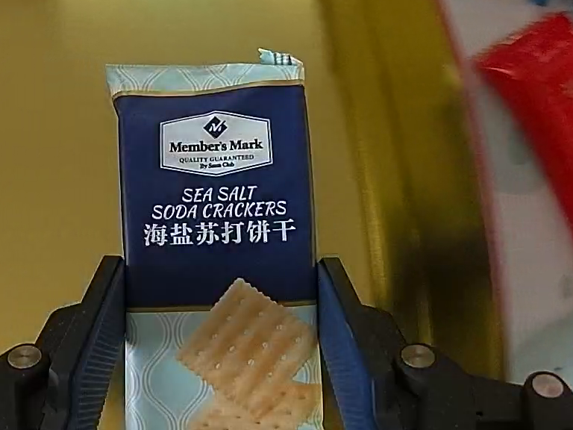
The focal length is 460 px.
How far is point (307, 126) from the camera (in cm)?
12.1
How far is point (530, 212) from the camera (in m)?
0.14
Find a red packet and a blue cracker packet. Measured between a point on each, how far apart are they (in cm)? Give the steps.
Red packet: at (546, 73), depth ≈ 13.7 cm
Blue cracker packet: at (223, 360), depth ≈ 10.4 cm
Gap in the image plane ≈ 14.3 cm
Depth gap = 13.7 − 10.4 = 3.3 cm
Straight-line distance = √(gap in the image plane² + depth gap²) = √(14.3² + 3.3²) = 14.7 cm
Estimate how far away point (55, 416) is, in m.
0.07
